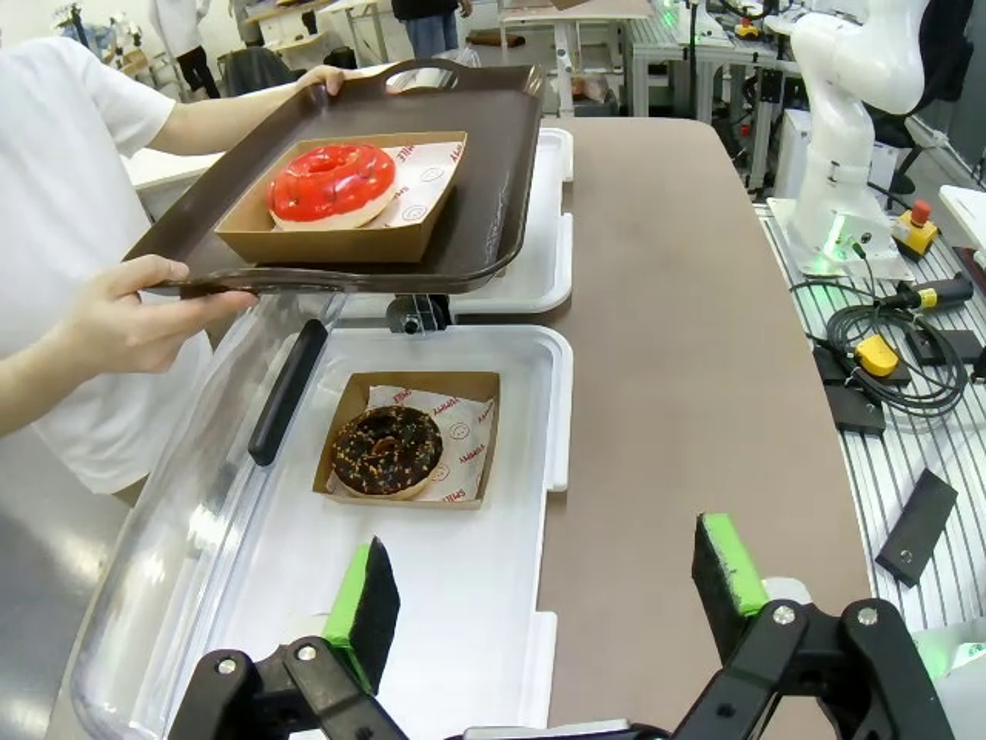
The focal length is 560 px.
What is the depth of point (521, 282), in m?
0.61
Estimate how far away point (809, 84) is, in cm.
69.4
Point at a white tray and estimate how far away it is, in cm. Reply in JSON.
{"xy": [535, 281], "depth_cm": 61.5}
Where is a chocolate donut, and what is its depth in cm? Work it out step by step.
Location: (389, 450)
Opposite edges: (333, 447), (440, 456)
Apparent size = sqrt((440 - 333)^2 + (456 - 447)^2) = 107 px
Physical size ≈ 9.1 cm
Depth = focal length * physical size / apparent size = 560 * 9.1 / 107 = 47.6 cm
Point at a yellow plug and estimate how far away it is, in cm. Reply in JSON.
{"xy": [874, 353], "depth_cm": 63.2}
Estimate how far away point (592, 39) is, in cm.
445.0
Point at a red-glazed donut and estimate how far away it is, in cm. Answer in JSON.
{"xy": [336, 185], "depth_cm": 33.9}
